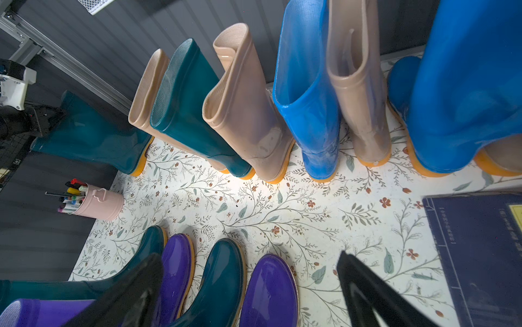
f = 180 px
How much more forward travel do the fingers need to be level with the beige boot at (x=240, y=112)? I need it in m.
0.179 m
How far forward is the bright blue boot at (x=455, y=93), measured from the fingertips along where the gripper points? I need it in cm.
17.2 cm
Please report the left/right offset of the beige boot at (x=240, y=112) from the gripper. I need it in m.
left by 0.019 m
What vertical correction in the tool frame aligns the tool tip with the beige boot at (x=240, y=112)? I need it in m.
up by 0.032 m
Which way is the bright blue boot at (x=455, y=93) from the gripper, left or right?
right
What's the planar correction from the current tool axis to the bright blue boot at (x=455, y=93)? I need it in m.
right by 0.245 m, up by 0.056 m
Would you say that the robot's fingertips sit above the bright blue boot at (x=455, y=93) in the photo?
no
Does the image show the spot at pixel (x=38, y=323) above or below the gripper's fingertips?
below
